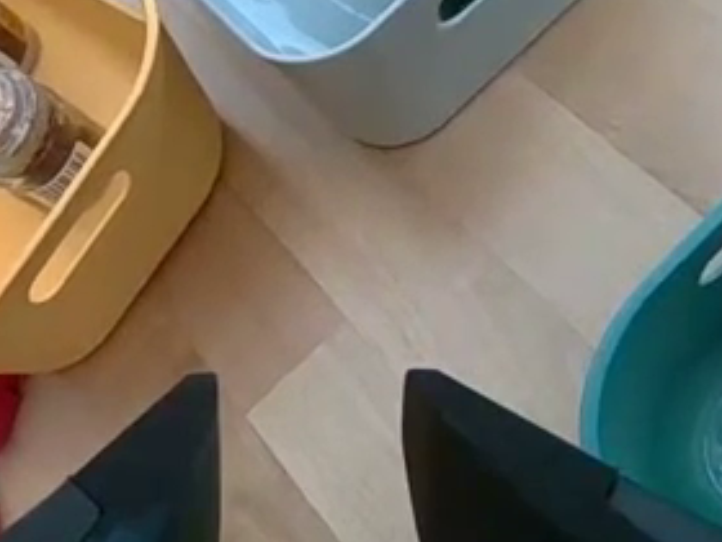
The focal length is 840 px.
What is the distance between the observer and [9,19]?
329 mm

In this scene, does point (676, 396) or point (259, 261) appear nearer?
point (676, 396)

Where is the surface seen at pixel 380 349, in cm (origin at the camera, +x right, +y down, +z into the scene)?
(0.5, 2.5, 27.1)

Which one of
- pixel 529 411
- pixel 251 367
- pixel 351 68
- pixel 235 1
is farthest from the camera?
pixel 235 1

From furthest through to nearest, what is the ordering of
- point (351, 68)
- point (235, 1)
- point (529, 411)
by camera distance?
point (235, 1), point (529, 411), point (351, 68)

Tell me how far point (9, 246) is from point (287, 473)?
0.149 meters

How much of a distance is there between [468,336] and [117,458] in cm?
19.5

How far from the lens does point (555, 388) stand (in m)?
0.251

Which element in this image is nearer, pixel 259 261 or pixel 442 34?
pixel 442 34

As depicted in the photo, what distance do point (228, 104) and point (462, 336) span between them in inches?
4.94

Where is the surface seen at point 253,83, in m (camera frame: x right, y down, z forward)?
(-0.041, -0.070, 0.312)

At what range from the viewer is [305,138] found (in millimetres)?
299

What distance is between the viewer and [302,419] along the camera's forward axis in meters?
0.271

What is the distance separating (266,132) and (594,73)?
0.111 m

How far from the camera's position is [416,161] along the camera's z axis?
0.933 ft

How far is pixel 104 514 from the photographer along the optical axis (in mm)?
65

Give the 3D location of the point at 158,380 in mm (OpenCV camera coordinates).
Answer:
(-72, 39, 290)

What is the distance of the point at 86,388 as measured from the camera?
298mm

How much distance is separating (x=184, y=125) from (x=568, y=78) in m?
0.122

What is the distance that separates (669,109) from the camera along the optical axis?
0.265m

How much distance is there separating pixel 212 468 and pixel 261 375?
0.195 metres

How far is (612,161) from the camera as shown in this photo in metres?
0.265

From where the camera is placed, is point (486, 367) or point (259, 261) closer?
point (486, 367)
